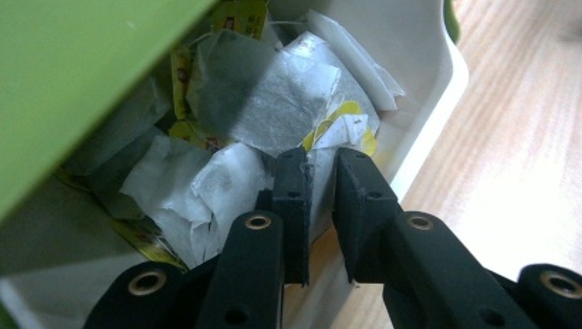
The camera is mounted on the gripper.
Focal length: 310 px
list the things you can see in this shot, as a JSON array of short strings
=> ["white container", "green panel", "crumpled white packets", "yellow tags or wrappers", "black gripper fingers", "wood-grain surface"]
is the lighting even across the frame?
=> no, bright at right, shadowed at left
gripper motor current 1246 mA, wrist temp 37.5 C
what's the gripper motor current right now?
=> 1246 mA
In this picture, how far from the camera is the surface at (462,176)?
=> 16.5 centimeters
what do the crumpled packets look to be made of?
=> thin white paper or similar
